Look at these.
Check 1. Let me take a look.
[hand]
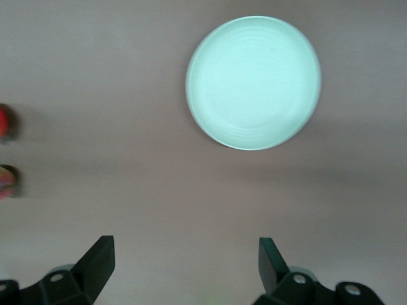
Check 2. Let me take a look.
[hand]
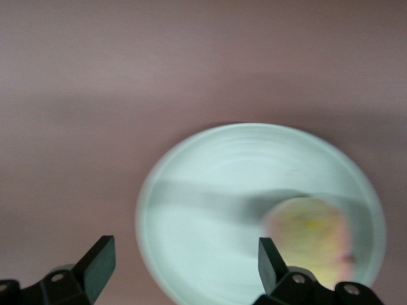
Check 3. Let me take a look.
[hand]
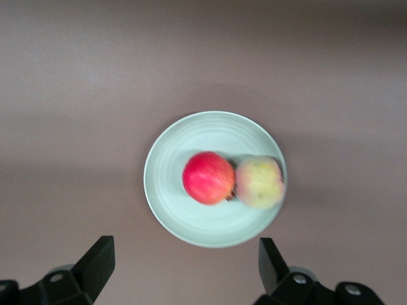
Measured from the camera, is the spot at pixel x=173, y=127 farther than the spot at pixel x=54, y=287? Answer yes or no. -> yes
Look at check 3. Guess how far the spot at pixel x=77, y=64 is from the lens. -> Around 0.386 m.
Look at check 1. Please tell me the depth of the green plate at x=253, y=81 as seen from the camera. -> Roughly 0.440 m from the viewpoint.
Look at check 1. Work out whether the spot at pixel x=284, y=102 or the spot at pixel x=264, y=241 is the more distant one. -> It would be the spot at pixel x=284, y=102.
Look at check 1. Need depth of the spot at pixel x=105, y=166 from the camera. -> 0.519 m from the camera.
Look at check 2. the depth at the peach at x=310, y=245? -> 0.212 m.
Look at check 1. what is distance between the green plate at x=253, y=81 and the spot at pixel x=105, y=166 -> About 0.344 m apart.
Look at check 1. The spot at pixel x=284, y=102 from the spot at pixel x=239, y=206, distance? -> Around 0.232 m, point to point.
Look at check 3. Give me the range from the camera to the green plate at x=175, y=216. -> Close to 0.418 m.
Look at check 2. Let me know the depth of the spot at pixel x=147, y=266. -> The camera is 0.294 m from the spot at pixel x=147, y=266.
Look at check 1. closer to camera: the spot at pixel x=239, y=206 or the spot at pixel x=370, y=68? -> The spot at pixel x=370, y=68 is the nearer one.
